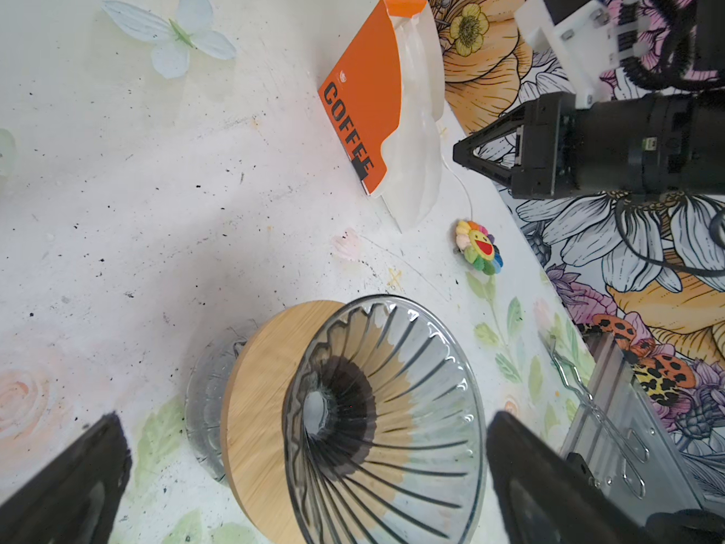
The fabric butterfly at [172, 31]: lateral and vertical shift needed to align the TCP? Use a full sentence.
The lateral and vertical move bringing the gripper in line with the fabric butterfly at [172, 31] is 12.6 cm left and 8.4 cm up.

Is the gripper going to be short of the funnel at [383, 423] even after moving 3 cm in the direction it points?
yes

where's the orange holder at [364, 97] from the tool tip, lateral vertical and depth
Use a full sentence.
The fingertips will meet the orange holder at [364, 97] after a gripper-frame move of 5.8 cm right, 3.1 cm up and 31.3 cm forward.

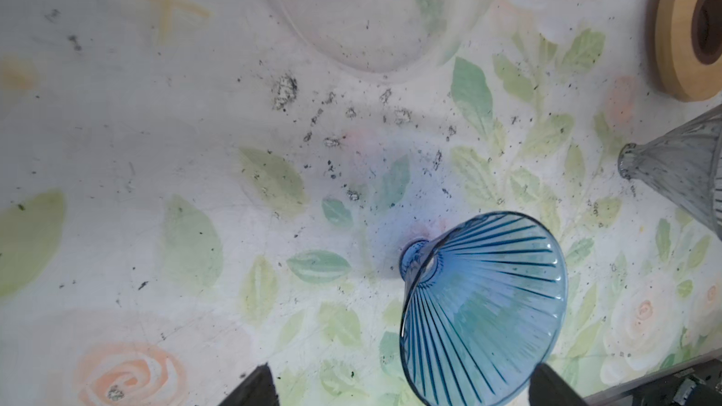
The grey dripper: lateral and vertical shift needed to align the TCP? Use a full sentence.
The lateral and vertical move bringing the gripper in line with the grey dripper is 20.4 cm right and 2.4 cm up.

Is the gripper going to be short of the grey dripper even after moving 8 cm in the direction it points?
yes

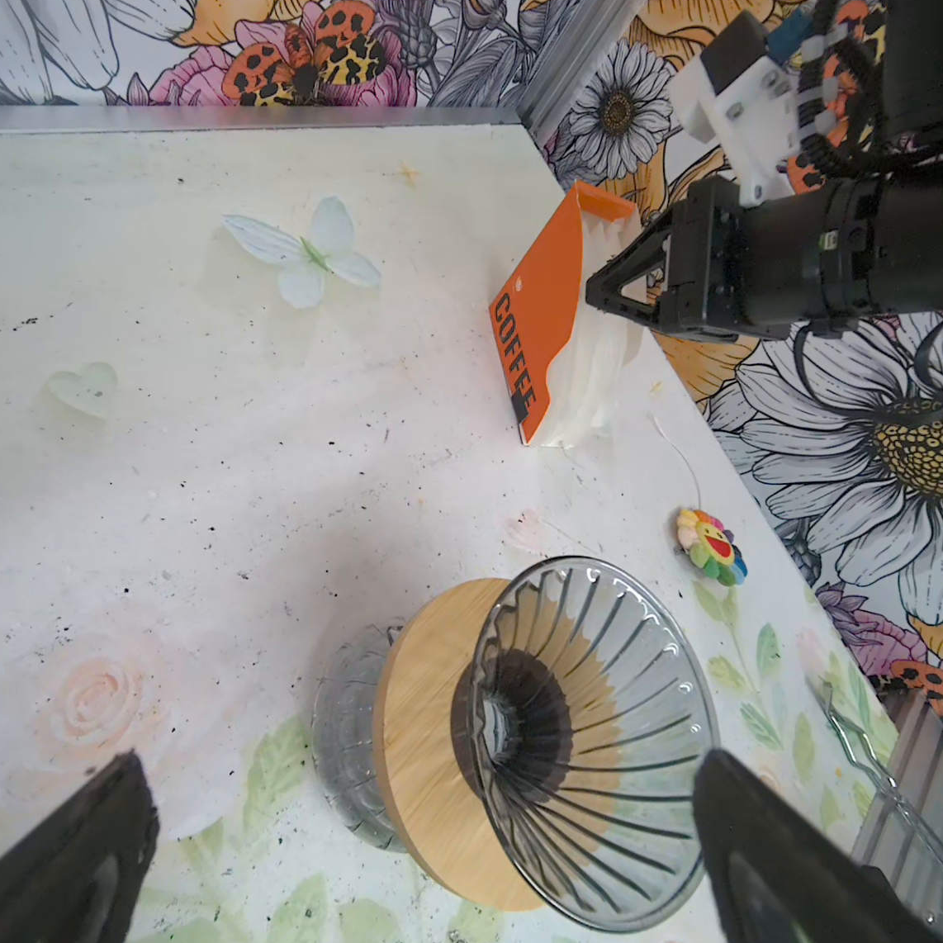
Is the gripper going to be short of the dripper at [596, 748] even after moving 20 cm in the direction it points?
no

